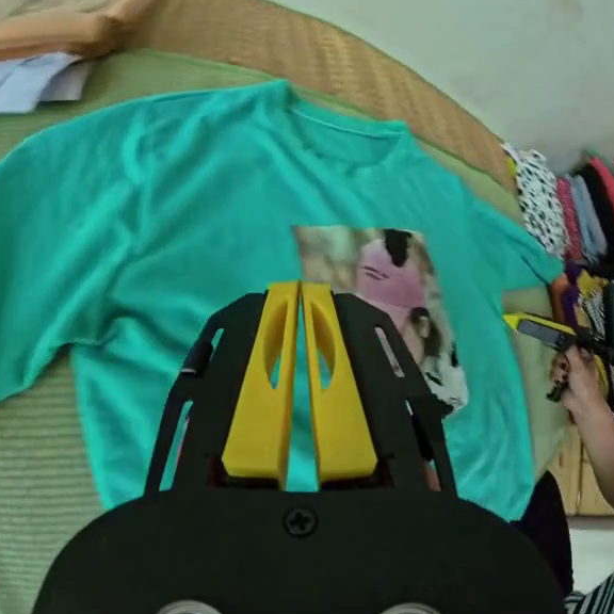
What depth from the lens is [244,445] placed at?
67 mm

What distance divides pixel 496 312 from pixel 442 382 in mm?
238

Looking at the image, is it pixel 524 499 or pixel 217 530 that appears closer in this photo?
pixel 217 530

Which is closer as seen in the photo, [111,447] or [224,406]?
[224,406]

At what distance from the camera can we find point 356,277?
1.273 ft

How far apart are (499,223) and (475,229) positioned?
0.12 m

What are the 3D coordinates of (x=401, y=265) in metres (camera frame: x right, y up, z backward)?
(0.143, 0.062, -0.441)

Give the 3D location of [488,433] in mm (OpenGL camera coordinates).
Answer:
(324, -227, -455)

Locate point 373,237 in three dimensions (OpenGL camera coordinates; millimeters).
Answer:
(97, 101, -424)

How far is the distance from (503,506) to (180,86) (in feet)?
2.91

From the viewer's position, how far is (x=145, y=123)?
28.3 cm

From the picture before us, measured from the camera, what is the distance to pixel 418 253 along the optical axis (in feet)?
1.54

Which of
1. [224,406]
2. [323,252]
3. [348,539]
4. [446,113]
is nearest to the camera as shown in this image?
[348,539]

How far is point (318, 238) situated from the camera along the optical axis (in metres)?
0.37

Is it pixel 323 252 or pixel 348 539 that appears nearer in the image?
pixel 348 539

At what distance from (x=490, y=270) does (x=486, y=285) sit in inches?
2.05

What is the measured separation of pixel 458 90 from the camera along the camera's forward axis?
2.573 ft

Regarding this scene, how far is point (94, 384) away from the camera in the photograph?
0.694ft

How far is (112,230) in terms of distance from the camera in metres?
0.25

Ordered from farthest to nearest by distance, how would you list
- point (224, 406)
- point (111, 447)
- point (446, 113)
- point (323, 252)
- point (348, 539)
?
1. point (446, 113)
2. point (323, 252)
3. point (111, 447)
4. point (224, 406)
5. point (348, 539)

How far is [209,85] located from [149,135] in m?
0.14

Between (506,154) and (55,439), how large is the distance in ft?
4.84

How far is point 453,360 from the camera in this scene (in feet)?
1.48
